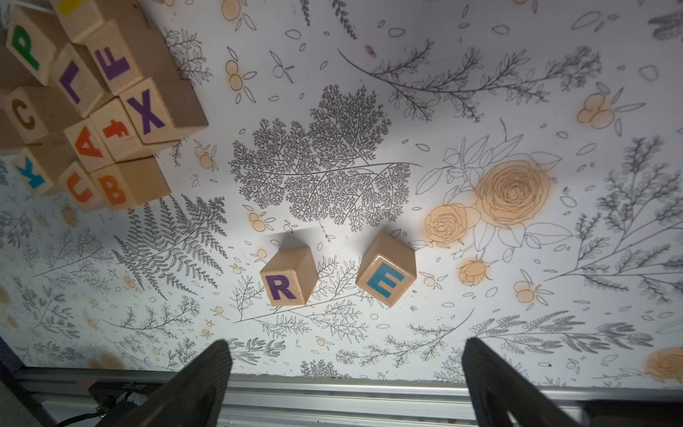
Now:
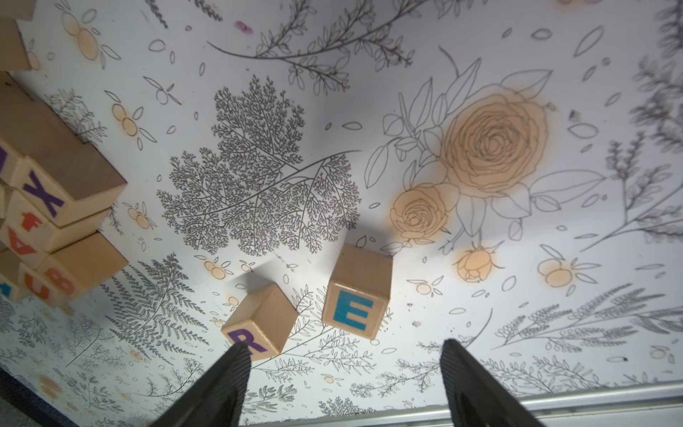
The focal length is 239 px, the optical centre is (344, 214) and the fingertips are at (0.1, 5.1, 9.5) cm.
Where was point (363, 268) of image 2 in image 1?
[397, 251]
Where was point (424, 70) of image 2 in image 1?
[485, 129]
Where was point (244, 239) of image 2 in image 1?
[297, 204]
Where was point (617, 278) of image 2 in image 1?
[561, 305]
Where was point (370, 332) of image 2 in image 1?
[391, 300]
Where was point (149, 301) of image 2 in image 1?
[173, 234]
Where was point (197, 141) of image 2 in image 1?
[292, 114]
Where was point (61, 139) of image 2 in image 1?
[171, 70]
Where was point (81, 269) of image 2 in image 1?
[137, 185]
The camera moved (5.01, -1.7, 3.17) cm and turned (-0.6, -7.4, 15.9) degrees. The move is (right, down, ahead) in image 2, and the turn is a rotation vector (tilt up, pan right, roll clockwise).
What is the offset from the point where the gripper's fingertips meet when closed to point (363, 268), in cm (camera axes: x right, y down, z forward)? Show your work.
In image 1: (397, 251)
Lens distortion: small
With the camera's turn undone = (397, 251) rotated by (0.6, 7.4, -15.9) degrees = (438, 229)
Shift in x = 438 - 363 = 75 px
Pixels from centre = 438 - 344 = 94 px
Depth = (focal length * move right - pixels from centre * move ahead) / shift = (239 * 5.01 - 94 * 3.17) / 75 = (1197.39 - 297.98) / 75 = 899.41 / 75 = 12.0 cm
Right of the camera ~ 0.9 cm
Down from the camera ~ 2.5 cm
From the fingertips = (right, down, depth) - fingertips = (0.9, 2.5, 12.0) - (0.1, 5.1, 9.5) = (0.8, -2.6, 2.5) cm
Between the fingers? no
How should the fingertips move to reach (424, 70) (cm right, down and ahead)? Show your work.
In image 1: (485, 129)
Lens distortion: small
With the camera's turn undone = (485, 129) rotated by (0.6, 7.4, -15.9) degrees = (498, 76)
Shift in x = 498 - 424 = 74 px
Pixels from centre = 498 - 344 = 154 px
Depth = (focal length * move right - pixels from centre * move ahead) / shift = (239 * 5.01 - 154 * 3.17) / 74 = (1197.39 - 488.18) / 74 = 709.21 / 74 = 9.6 cm
Right of the camera ~ 3.2 cm
Down from the camera ~ -5.4 cm
From the fingertips = (right, down, depth) - fingertips = (3.2, -5.4, 9.6) - (0.1, 5.1, 9.5) = (3.1, -10.5, 0.1) cm
Between the fingers? no
